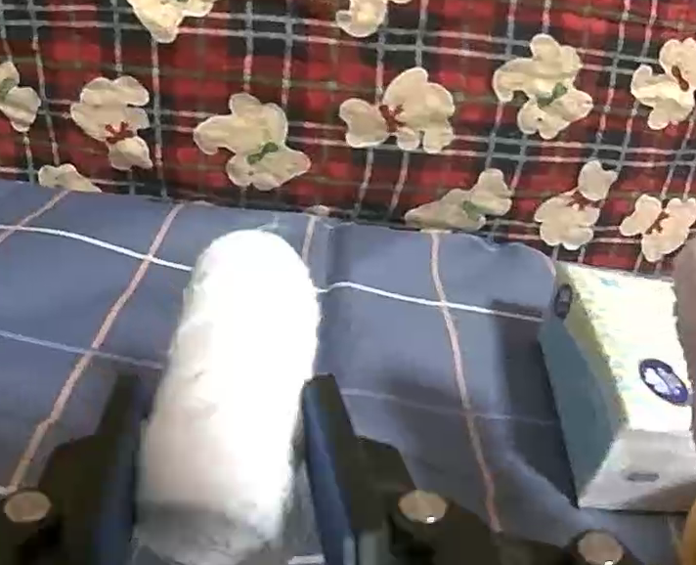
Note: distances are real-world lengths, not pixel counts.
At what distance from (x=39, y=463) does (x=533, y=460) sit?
0.677ft

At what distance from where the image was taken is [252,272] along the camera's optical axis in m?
0.136

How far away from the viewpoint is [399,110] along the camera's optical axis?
0.378m

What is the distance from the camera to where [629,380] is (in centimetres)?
22.7

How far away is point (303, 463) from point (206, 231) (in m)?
0.285

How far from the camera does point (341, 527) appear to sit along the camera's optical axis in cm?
8.3

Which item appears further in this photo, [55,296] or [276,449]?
[55,296]

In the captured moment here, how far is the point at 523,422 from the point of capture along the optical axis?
10.90 inches

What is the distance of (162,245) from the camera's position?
35.2 cm

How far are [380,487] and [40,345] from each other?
22.0cm

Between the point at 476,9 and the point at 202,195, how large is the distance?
230 mm

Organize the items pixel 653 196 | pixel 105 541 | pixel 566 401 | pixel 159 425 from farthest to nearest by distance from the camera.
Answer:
pixel 653 196 → pixel 566 401 → pixel 159 425 → pixel 105 541

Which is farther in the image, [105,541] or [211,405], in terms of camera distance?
[211,405]

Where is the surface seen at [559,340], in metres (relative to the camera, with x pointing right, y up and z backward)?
(0.112, -0.031, -0.299)

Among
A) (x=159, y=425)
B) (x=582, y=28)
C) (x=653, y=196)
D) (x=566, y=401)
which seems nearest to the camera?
(x=159, y=425)

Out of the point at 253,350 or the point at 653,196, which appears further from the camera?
the point at 653,196

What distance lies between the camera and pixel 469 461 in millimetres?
248

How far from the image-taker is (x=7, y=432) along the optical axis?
202 millimetres

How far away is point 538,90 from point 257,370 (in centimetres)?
33.7

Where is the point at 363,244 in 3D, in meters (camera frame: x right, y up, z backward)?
(0.010, 0.025, -0.402)

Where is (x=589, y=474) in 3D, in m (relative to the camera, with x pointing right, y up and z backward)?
(0.104, -0.080, -0.228)

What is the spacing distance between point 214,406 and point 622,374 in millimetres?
190

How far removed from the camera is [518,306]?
0.370 meters
